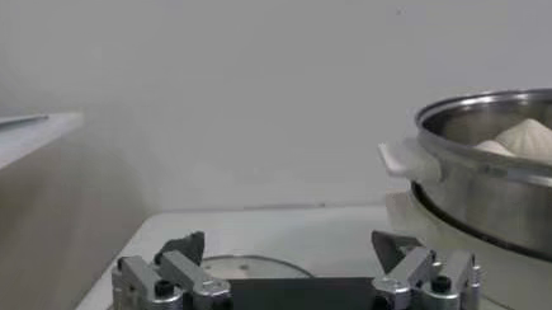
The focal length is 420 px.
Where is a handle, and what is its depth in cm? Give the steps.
Position in the image: (409, 161)
Edge pixels: (386, 167), (433, 157)
Size in pixels = √((433 − 386)² + (167 − 157)²) = 48 px
Actual size ≈ 4.2 cm
Distance from the camera = focal length × actual size / size in pixels = 420 × 4.2 / 48 = 36.8 cm
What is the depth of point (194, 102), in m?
0.72
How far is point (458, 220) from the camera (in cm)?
34.9
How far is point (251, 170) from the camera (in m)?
0.75
